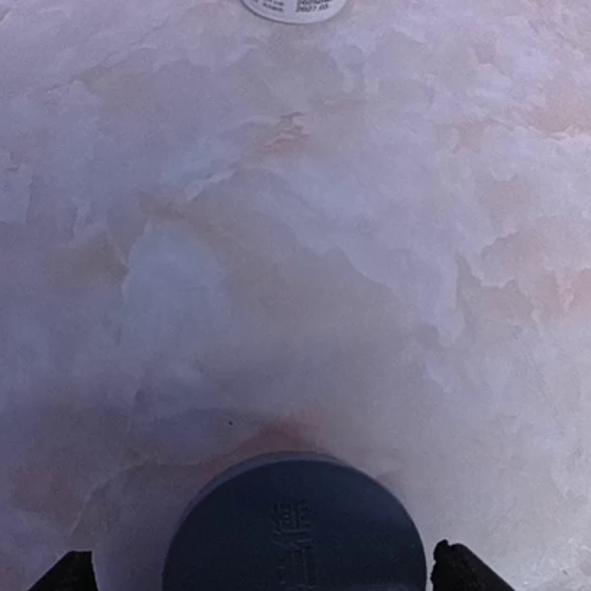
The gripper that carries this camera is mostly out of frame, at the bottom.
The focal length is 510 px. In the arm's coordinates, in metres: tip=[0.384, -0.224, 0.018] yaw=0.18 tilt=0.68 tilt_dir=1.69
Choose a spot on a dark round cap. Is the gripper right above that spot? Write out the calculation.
Dark round cap: at (294, 564)
Going straight down, the gripper lands at: (265, 577)
Error right in the image ~ 0.004 m
Error up in the image ~ 0.005 m
Image right, in the arm's axes = (cos(yaw), sin(yaw)) = (cos(0.18), sin(0.18)) = (0.984, 0.179)
Image up, in the arm's axes = (-sin(yaw), cos(yaw)) = (-0.179, 0.984)
Move = error right * image right + error up * image up = 0.004 * (0.984, 0.179) + 0.005 * (-0.179, 0.984) = (0.003, 0.006) m
Target = tip + move = (0.384, -0.224) + (0.003, 0.006) = (0.387, -0.218) m
Length of the move = sqrt(0.003**2 + 0.006**2) = 0.007 m
Lined up (within 0.02 m)? 0.007 < 0.02, so yes
